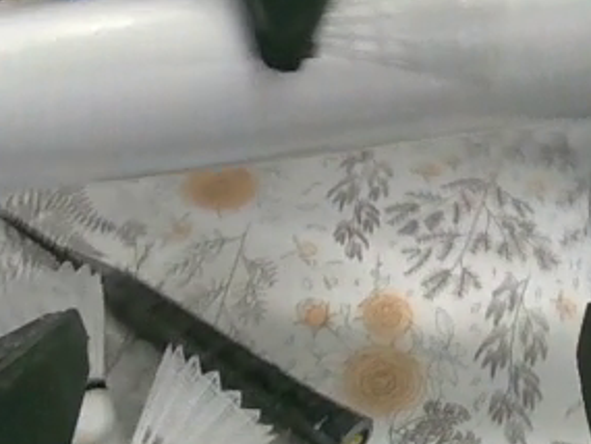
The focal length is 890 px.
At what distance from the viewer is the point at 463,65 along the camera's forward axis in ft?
0.913

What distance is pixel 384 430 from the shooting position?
42.7cm

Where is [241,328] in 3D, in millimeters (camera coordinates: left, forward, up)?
(28, 474, -56)

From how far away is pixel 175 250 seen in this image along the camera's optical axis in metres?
0.516

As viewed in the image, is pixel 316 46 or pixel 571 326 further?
pixel 571 326

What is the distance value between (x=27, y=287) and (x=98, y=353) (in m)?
0.077

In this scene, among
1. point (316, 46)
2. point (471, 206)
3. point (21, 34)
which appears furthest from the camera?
point (471, 206)

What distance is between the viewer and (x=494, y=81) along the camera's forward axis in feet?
0.920

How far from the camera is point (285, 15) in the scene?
0.888 ft

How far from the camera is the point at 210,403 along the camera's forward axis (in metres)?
0.411

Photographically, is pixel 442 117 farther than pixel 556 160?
No

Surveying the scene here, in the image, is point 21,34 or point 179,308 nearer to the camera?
point 21,34

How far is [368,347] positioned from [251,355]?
65mm

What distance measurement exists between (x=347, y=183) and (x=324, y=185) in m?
0.014

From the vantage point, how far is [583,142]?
1.873 ft

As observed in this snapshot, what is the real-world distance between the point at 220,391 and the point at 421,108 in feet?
0.636

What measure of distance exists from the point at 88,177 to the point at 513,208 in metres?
0.301

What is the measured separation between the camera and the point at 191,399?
409mm

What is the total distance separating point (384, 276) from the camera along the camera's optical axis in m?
0.495

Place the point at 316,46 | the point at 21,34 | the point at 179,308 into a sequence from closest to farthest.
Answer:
1. the point at 316,46
2. the point at 21,34
3. the point at 179,308

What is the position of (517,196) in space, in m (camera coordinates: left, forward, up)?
(-0.136, 0.537, 0.016)

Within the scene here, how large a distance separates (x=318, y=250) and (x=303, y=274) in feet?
0.068

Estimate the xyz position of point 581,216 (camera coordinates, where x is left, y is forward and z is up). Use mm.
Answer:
(-171, 522, 3)
